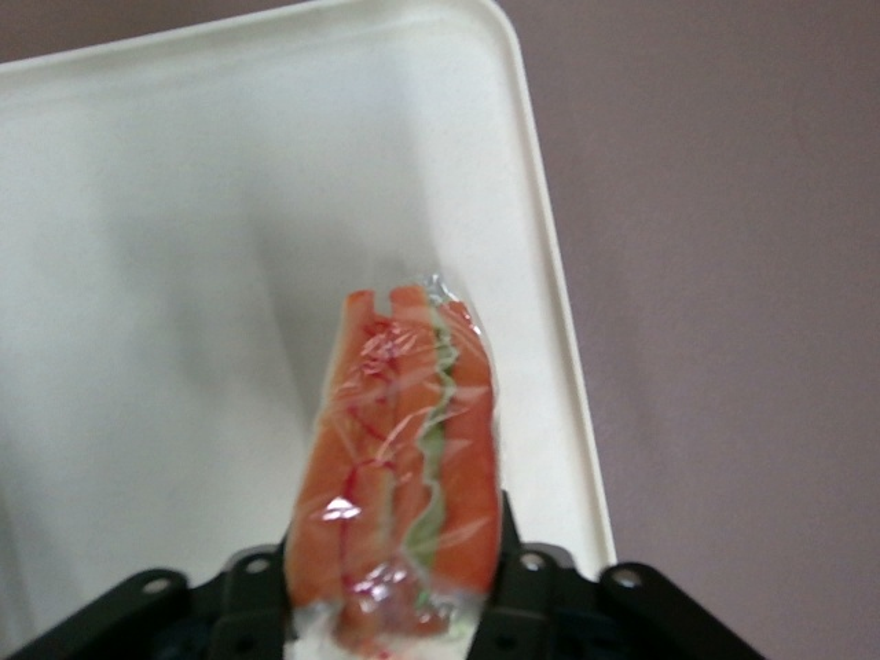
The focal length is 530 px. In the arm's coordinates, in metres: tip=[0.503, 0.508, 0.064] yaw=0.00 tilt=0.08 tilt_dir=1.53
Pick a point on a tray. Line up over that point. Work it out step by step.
Tray: at (209, 179)
Going straight down, the gripper lands at: (412, 512)
Error right in the picture ≈ -0.085 m
Error up in the picture ≈ 0.115 m
Picture right, in the arm's axes = (cos(yaw), sin(yaw)) = (cos(0.00), sin(0.00)) = (1.000, 0.000)
Picture up, in the arm's axes = (-sin(yaw), cos(yaw)) = (0.000, 1.000)
Move = error right × picture right + error up × picture up = -0.085 × (1.000, 0.000) + 0.115 × (0.000, 1.000) = (-0.085, 0.115) m
New position = tip + move = (0.503, 0.508) + (-0.085, 0.115) = (0.418, 0.623) m
Distance to move = √((-0.085)² + 0.115²) = 0.143 m
Already lined up (within 0.02 m)? 0.143 ≥ 0.02, so no
